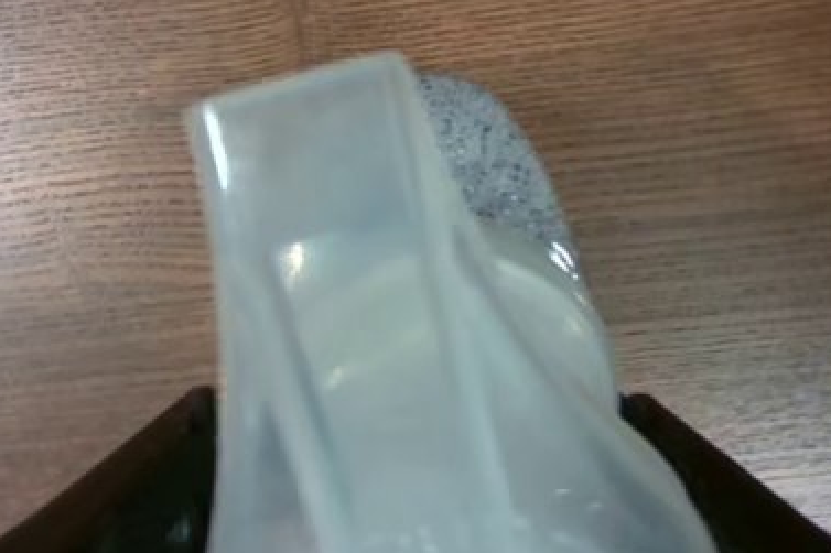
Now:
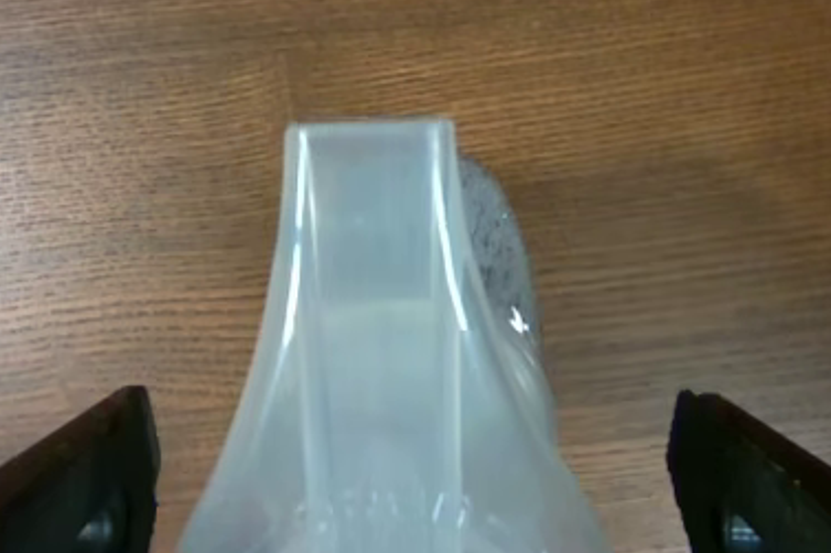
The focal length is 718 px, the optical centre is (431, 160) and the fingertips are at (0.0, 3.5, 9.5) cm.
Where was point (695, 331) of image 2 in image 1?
[722, 210]
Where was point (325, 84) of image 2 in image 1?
out of view
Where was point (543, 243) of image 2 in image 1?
[566, 115]
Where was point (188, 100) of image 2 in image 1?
out of view
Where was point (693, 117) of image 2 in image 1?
out of view
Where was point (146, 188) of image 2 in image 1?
[143, 53]
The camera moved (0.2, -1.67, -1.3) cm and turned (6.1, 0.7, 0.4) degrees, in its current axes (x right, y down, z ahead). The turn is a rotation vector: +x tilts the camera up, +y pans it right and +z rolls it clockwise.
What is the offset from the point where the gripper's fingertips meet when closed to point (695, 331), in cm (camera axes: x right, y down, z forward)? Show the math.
Match in image 1: (722, 210)
Lens distortion: small
Without the rotation = (722, 210) rotated by (-6.1, -0.7, -0.4) degrees = (716, 285)
Disparity in y = 285 - 331 = -46 px
Pixels from centre = 285 - 160 = 125 px
Depth = (focal length * move down - pixels from centre * move ahead) / disparity = (718 * (-1.67) - 125 * (-1.3)) / (-46) = (-1199.06 - (-162.5)) / (-46) = -1036.56 / (-46) = 22.5 cm
Right of the camera = (x - centre x) * depth / focal length = (695 - 431) * 22.5 / 718 = 8.3 cm
Down from the camera = (y - centre y) * depth / focal length = (331 - 160) * 22.5 / 718 = 5.4 cm
From the fingertips = (right, down, depth) - fingertips = (8.3, 5.4, 22.5) - (0.0, 3.5, 9.5) = (8.3, 1.9, 13.0) cm
Between the fingers? no
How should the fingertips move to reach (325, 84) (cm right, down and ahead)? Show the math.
Match in image 1: out of view, so can't triangulate
Depth ≈ 22.0 cm
Right of the camera = (x - centre x) * depth / focal length = (325 - 431) * 22.0 / 718 = -3.2 cm
Down from the camera = (y - centre y) * depth / focal length = (84 - 160) * 22.0 / 718 = -2.3 cm
From the fingertips = (right, down, depth) - fingertips = (-3.2, -2.3, 22.0) - (0.0, 3.5, 9.5) = (-3.2, -5.8, 12.5) cm
Between the fingers? no
